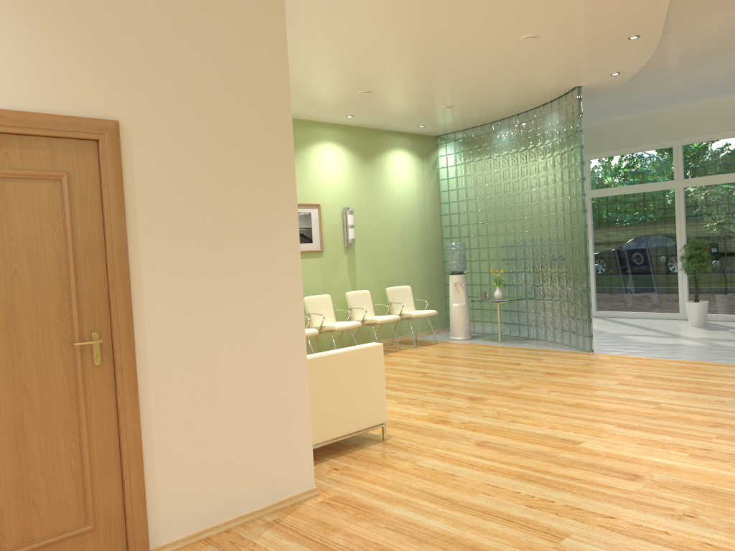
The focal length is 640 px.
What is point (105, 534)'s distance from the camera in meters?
2.97

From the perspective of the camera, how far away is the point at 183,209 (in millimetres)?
3246

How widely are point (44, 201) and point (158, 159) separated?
1.91ft

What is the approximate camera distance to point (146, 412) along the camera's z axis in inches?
122

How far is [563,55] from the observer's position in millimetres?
6597

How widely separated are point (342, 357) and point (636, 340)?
5.82 meters

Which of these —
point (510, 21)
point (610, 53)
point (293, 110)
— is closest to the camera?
point (510, 21)

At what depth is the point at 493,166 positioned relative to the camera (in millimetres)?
9968

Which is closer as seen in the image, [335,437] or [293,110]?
[335,437]

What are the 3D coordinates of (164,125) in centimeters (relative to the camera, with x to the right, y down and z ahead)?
(-101, -75, 318)

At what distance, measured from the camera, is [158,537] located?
3.13m

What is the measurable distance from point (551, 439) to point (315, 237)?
5200 mm

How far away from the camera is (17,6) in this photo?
2734mm

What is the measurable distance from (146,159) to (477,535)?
8.09 feet

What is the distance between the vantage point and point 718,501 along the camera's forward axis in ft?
11.1

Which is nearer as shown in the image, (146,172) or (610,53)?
(146,172)

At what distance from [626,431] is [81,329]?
3.79 m

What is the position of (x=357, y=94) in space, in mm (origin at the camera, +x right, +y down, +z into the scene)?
(-126, -2190, 7693)

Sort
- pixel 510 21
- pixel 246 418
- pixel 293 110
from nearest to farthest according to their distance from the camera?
pixel 246 418
pixel 510 21
pixel 293 110

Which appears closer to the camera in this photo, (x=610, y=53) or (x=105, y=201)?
(x=105, y=201)

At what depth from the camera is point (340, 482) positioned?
3994mm

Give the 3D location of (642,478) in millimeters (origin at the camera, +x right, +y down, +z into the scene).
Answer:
(1626, 1202, 3761)

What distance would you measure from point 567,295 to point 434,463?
502cm
